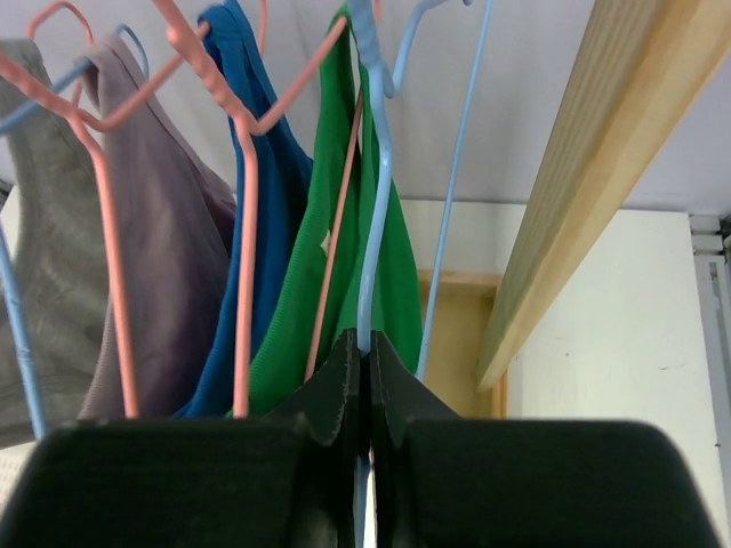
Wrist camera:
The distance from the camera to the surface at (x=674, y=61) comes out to 9.0 cm.
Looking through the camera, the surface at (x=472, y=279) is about 56.4 cm away.
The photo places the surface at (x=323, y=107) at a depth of 24.9 cm.
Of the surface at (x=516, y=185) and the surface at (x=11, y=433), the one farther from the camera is the surface at (x=516, y=185).
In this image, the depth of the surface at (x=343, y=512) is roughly 6.1 cm.
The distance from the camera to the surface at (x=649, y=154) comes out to 11.6 cm.
